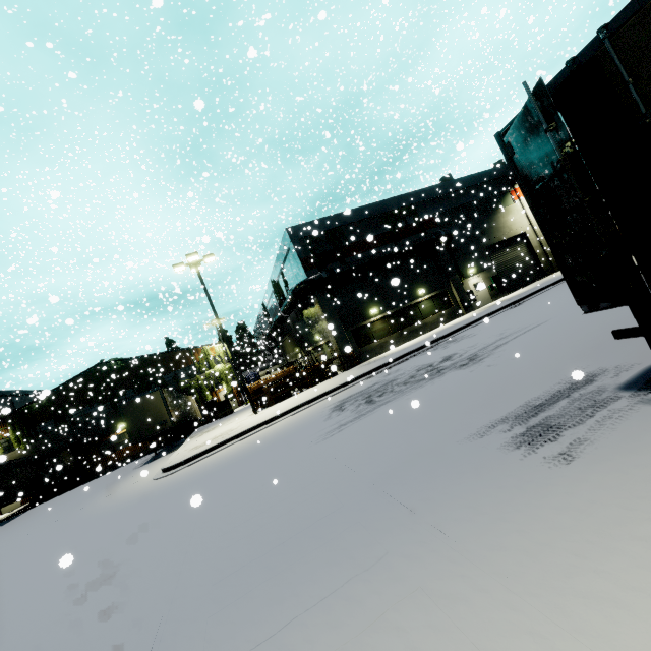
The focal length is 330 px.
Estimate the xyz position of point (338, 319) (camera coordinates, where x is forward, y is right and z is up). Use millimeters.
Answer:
(23062, 901, 396)

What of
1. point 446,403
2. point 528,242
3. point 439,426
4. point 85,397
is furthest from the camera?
point 85,397

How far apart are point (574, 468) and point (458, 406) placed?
3.27 meters

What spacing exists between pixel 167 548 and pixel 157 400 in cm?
1748

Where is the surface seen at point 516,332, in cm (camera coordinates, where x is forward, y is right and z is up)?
(1153, 676, -23)

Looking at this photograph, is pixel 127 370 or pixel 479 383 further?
pixel 127 370

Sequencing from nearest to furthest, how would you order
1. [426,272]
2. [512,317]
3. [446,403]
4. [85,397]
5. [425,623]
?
[425,623] < [446,403] < [512,317] < [426,272] < [85,397]

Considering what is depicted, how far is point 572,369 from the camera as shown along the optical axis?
5902 mm

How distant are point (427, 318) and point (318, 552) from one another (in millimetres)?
23165

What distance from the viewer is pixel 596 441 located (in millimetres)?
3566

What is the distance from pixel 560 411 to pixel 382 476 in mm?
2686

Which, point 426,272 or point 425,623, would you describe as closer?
point 425,623

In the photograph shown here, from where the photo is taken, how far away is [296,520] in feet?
15.6

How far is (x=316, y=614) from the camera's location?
9.39ft

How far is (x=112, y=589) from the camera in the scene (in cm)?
510

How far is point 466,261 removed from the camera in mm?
27250

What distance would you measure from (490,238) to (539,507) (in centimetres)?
2980

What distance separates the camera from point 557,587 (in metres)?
2.21

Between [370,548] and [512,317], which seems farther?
[512,317]

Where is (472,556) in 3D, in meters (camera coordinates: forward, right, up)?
(2.77, 1.25, -1.97)

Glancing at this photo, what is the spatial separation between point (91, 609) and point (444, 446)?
5.74 metres

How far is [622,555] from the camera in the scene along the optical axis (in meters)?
2.22

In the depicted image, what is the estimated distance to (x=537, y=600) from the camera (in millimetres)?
2178
